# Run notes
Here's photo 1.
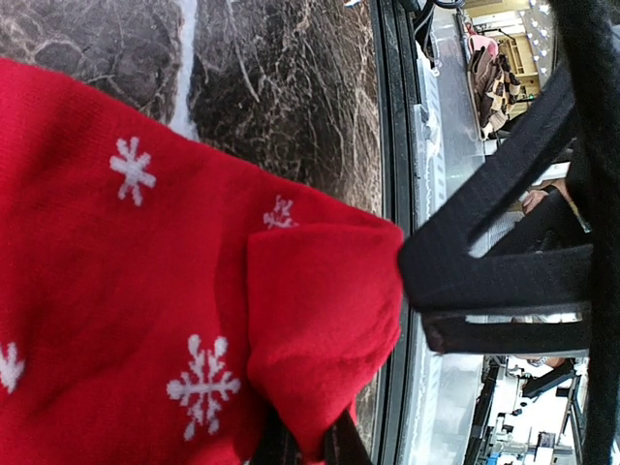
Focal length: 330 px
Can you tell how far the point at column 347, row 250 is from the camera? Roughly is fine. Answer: 8cm
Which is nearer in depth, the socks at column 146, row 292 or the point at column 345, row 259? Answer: the socks at column 146, row 292
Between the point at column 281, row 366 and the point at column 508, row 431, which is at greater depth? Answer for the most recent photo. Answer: the point at column 508, row 431
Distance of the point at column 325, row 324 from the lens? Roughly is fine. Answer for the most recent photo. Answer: 7cm
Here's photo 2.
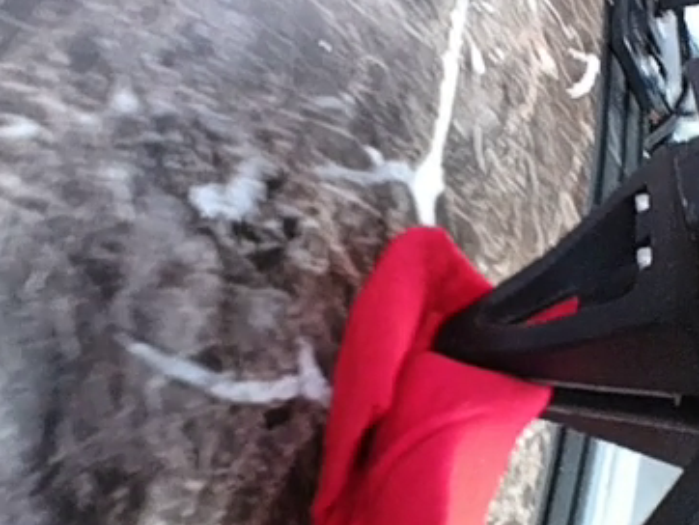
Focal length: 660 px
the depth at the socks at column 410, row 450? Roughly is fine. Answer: 13cm
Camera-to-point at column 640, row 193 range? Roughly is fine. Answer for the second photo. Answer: 15cm
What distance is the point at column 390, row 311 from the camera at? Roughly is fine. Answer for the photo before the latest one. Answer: 9cm
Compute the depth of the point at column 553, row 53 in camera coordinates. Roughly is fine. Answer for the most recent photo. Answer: 27cm
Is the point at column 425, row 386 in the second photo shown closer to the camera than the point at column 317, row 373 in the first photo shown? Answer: no
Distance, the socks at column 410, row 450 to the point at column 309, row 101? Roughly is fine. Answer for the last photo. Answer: 8cm
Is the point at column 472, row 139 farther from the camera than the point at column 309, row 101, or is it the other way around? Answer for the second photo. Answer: the point at column 472, row 139
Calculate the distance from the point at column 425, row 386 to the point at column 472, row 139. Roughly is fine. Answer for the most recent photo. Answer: 10cm
